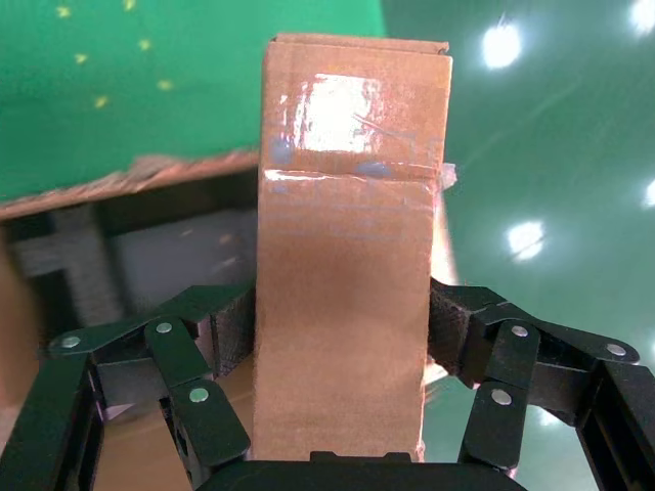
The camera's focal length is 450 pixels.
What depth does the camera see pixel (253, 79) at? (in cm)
Approximately 56 cm
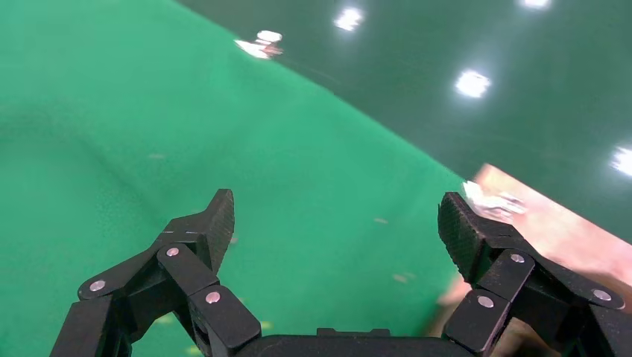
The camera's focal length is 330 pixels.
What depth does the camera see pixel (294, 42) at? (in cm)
Approximately 62 cm
